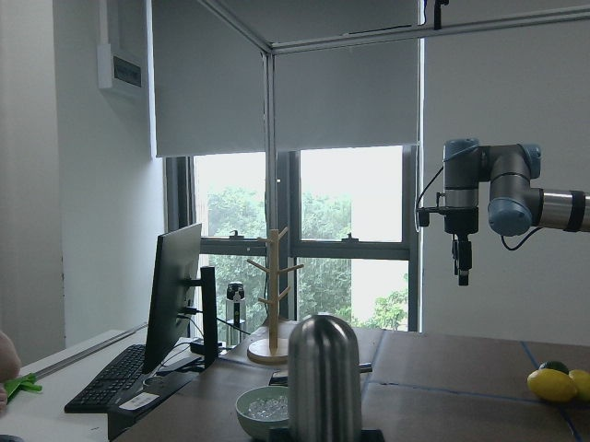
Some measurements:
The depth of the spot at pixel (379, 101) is 235 centimeters.
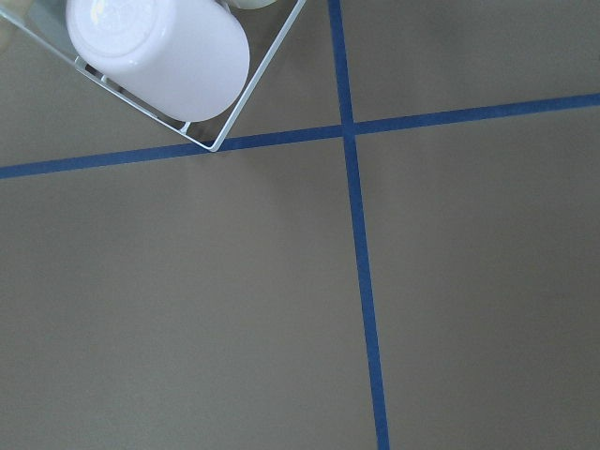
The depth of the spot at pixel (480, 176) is 36 centimeters.
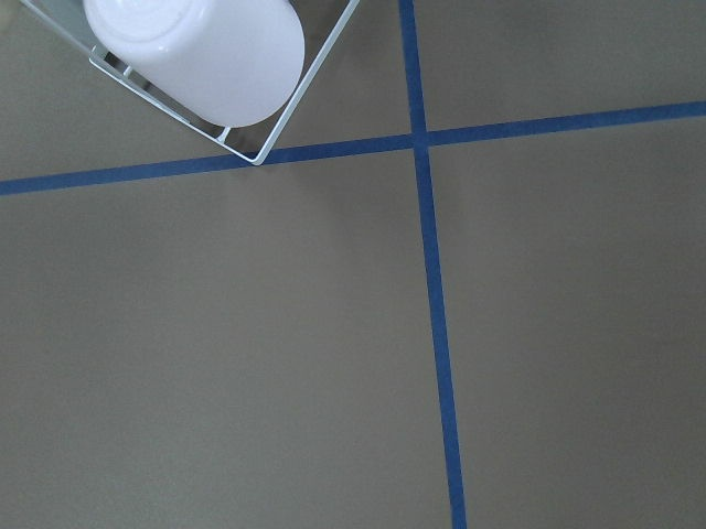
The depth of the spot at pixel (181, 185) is 36 centimeters.
